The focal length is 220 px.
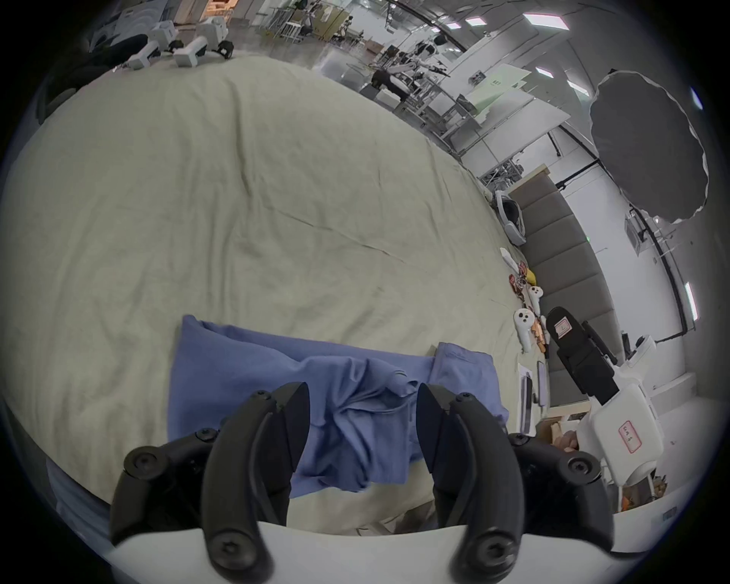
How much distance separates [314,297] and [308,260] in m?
0.04

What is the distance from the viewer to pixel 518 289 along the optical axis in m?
0.63

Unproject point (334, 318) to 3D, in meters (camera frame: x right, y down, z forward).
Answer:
(-0.033, 0.027, 0.229)

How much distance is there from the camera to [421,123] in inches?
110.29

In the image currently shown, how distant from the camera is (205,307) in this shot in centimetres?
16.1

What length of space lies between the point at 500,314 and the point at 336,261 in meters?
0.46

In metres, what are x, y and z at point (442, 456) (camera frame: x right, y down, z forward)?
(0.033, 0.070, 0.072)

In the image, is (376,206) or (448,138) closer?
(376,206)

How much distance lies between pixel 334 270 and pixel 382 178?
10.27 inches

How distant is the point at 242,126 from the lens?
246mm

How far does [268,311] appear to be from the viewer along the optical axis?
0.632 feet

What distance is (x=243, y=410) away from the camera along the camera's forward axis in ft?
0.23

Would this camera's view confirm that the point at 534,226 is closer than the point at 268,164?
No

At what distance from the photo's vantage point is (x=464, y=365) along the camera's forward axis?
10.92 inches

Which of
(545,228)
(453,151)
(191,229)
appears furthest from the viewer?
(453,151)

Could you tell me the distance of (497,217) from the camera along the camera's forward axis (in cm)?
82.6

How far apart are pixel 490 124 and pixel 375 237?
375.7 centimetres

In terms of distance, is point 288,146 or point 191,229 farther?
point 288,146

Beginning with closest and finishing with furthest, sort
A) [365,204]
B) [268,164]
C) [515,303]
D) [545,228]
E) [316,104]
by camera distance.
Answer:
[268,164], [365,204], [316,104], [515,303], [545,228]

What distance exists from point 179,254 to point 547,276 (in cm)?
114.4

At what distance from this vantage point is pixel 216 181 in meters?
0.20

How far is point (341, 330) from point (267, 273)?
0.10 metres

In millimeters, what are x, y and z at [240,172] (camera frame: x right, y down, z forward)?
(-160, -155, 221)
